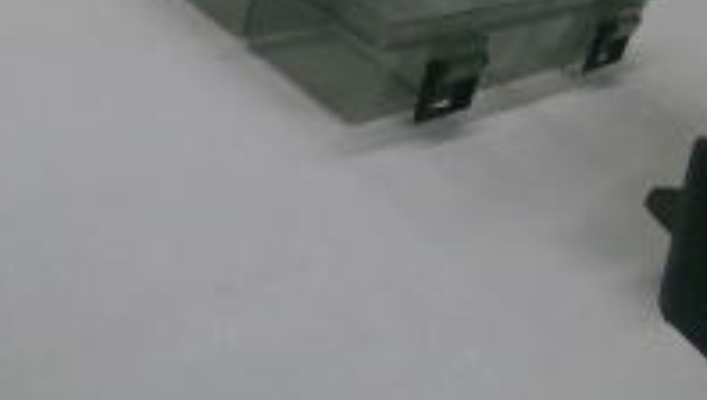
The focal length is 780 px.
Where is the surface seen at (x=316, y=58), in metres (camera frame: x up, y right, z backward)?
(0.051, -0.014, -0.278)

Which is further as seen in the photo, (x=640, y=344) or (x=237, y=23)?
(x=237, y=23)

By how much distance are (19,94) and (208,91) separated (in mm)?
66

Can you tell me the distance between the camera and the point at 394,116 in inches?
11.50

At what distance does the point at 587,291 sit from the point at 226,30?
0.164 m

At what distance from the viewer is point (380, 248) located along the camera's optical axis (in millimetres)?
229

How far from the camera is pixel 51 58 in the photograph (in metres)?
0.255

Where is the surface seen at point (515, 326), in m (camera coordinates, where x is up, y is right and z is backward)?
(-0.033, 0.041, -0.221)

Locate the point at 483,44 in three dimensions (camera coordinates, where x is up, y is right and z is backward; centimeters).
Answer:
(5.7, 4.6, -29.5)

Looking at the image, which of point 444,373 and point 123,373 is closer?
point 123,373

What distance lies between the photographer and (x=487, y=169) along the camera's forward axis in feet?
0.924

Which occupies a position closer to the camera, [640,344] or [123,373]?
[123,373]

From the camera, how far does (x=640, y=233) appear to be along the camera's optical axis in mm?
280

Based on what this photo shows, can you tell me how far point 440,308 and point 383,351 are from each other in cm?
2.6

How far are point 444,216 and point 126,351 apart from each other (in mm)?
116

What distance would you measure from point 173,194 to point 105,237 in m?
0.028

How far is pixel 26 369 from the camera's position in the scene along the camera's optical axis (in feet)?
0.519

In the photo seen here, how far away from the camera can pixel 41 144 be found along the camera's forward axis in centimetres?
21.8

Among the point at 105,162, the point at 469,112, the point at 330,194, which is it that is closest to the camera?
the point at 105,162

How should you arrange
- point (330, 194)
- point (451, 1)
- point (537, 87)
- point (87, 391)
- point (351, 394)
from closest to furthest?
point (87, 391), point (351, 394), point (330, 194), point (451, 1), point (537, 87)

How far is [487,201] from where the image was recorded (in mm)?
267

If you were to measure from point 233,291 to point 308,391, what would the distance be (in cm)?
3.3

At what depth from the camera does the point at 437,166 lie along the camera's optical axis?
27.5 centimetres
